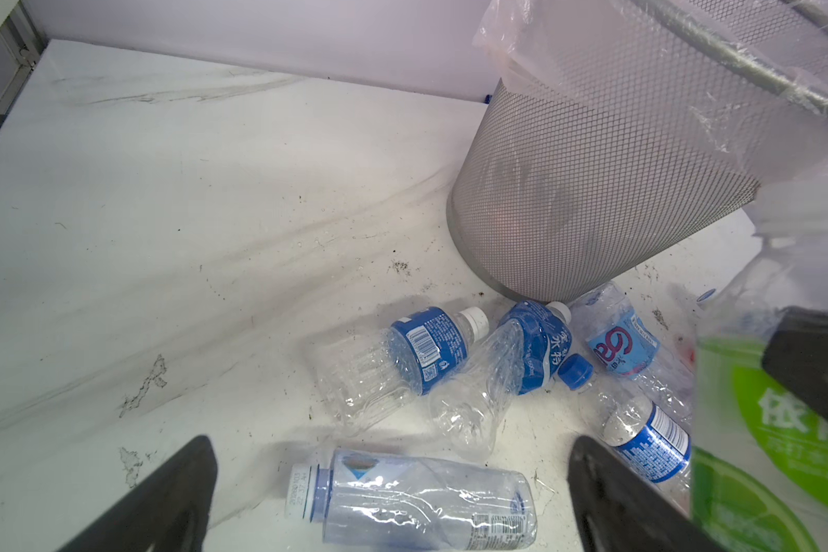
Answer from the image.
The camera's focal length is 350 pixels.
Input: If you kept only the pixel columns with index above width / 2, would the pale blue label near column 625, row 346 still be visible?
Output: yes
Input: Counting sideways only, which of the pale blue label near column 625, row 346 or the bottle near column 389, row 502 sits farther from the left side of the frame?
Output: the pale blue label
